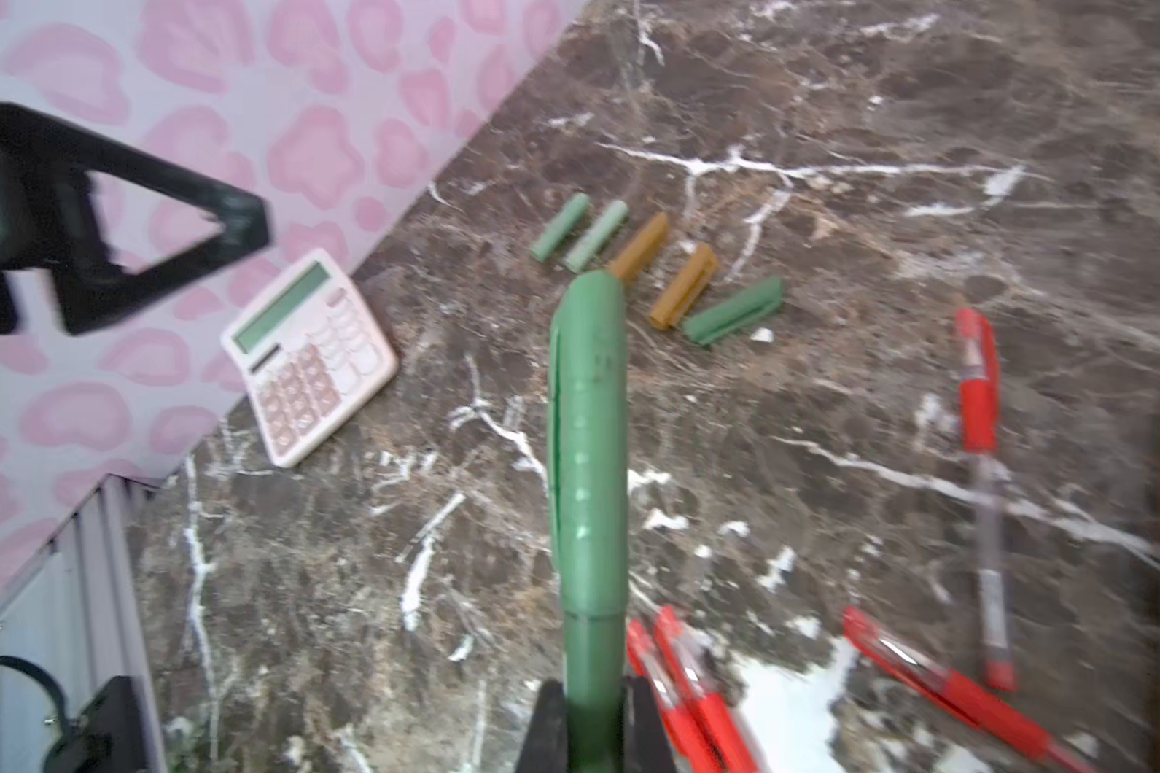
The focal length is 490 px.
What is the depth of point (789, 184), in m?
0.313
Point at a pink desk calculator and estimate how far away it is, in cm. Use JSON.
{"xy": [313, 352], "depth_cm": 39.9}
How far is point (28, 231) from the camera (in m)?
0.147
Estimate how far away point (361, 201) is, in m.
0.529
